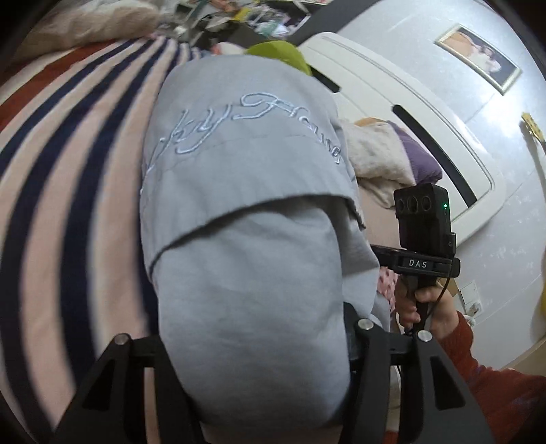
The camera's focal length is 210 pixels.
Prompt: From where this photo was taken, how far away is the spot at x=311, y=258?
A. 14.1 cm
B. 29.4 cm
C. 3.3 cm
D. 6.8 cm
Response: D

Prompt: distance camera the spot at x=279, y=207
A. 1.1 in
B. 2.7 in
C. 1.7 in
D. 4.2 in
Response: B

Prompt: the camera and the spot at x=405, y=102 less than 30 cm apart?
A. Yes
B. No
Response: B

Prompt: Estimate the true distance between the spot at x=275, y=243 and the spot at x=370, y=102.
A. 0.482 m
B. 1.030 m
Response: B

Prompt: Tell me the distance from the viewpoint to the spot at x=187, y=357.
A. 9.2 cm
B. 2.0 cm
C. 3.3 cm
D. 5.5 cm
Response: D

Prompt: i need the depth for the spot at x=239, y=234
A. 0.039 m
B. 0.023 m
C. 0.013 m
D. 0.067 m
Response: D

